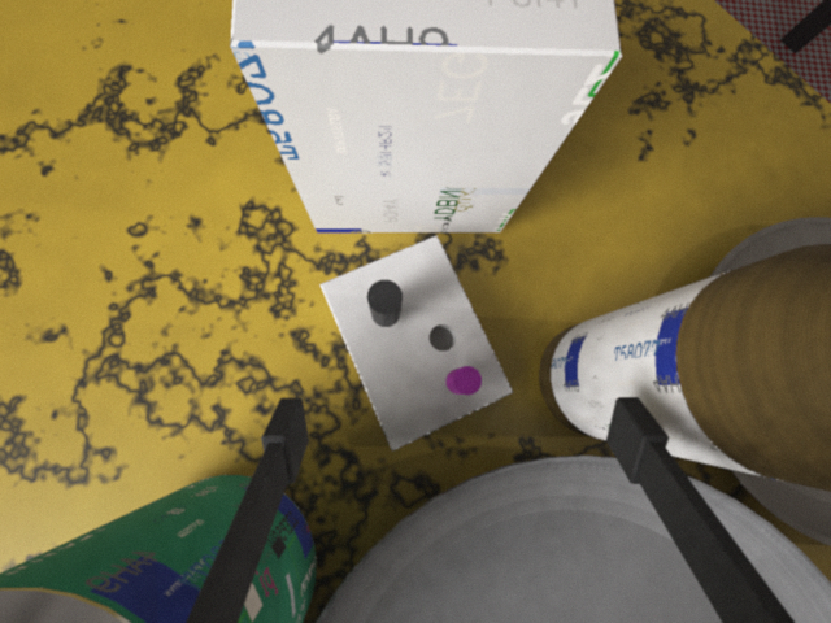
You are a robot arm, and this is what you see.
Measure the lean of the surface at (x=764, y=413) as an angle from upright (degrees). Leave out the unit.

23

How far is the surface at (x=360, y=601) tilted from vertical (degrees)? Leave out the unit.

60

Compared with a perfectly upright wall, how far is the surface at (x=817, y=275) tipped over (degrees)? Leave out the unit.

23

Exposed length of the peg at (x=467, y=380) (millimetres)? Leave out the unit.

22

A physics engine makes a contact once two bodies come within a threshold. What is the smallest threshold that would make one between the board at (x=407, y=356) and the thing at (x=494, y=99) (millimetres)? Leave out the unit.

7

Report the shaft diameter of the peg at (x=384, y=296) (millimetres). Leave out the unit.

13

